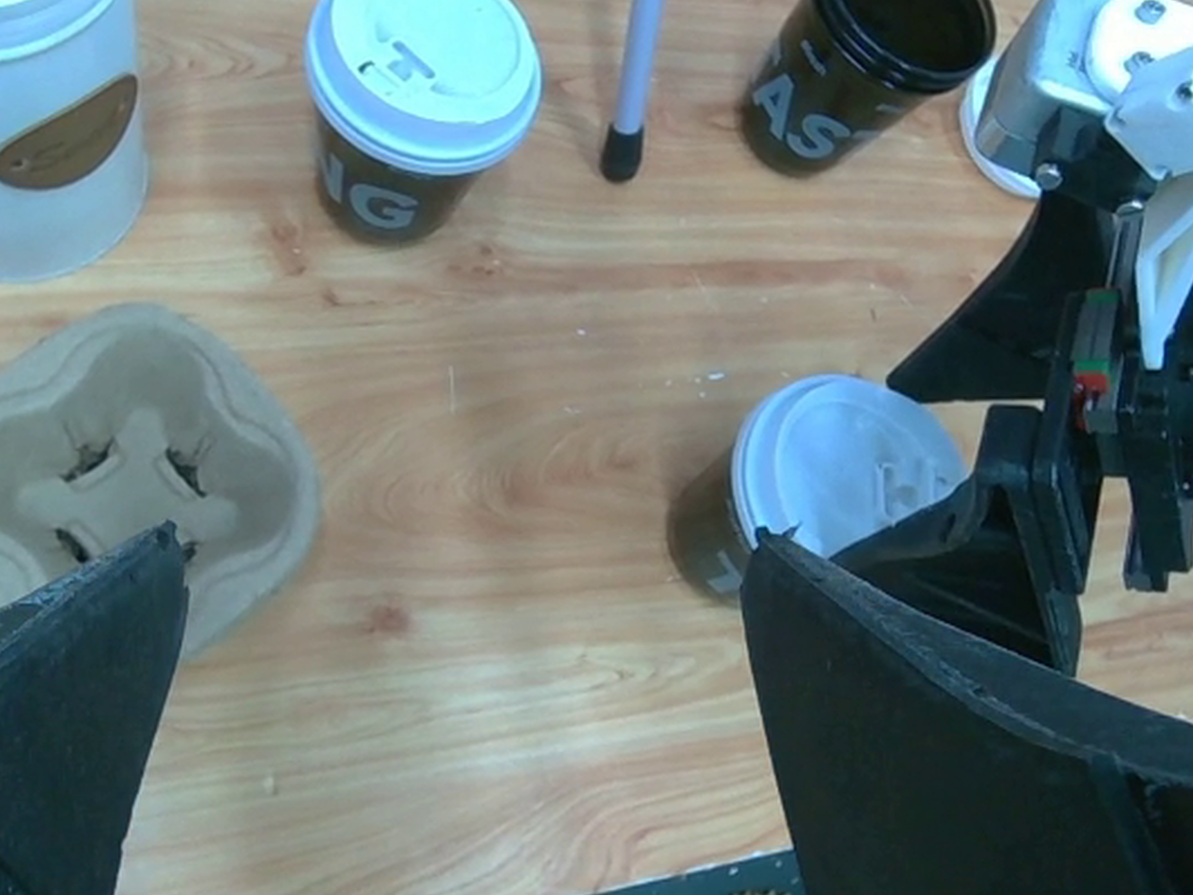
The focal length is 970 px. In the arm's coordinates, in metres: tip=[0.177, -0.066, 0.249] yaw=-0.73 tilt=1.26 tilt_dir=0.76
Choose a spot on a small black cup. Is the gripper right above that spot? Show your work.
Small black cup: pixel (913, 48)
Spot straight below the gripper: (306, 699)
Error right in the image ≈ 0.257 m
Error up in the image ≈ 0.299 m
Image right, in the arm's axes = (cos(yaw), sin(yaw)) = (cos(-0.73), sin(-0.73)) = (0.745, -0.667)
Image up, in the arm's axes = (-sin(yaw), cos(yaw)) = (0.667, 0.745)
Move = error right × image right + error up × image up = 0.257 × (0.745, -0.667) + 0.299 × (0.667, 0.745) = (0.391, 0.051) m
New position = tip + move = (0.177, -0.066) + (0.391, 0.051) = (0.568, -0.015) m
Distance to move = √(0.391² + 0.051²) = 0.394 m
Lined up (within 0.02 m)? 0.394 ≥ 0.02, so no
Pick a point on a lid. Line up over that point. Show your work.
Lid: pixel (418, 48)
Spot straight below the gripper: (306, 699)
Error right in the image ≈ 0.015 m
Error up in the image ≈ 0.222 m
Image right, in the arm's axes = (cos(yaw), sin(yaw)) = (cos(-0.73), sin(-0.73)) = (0.745, -0.667)
Image up, in the arm's axes = (-sin(yaw), cos(yaw)) = (0.667, 0.745)
Move = error right × image right + error up × image up = 0.015 × (0.745, -0.667) + 0.222 × (0.667, 0.745) = (0.159, 0.155) m
New position = tip + move = (0.177, -0.066) + (0.159, 0.155) = (0.336, 0.089) m
Distance to move = √(0.159² + 0.155²) = 0.222 m
Lined up before the move (within 0.02 m)? 0.222 ≥ 0.02, so no
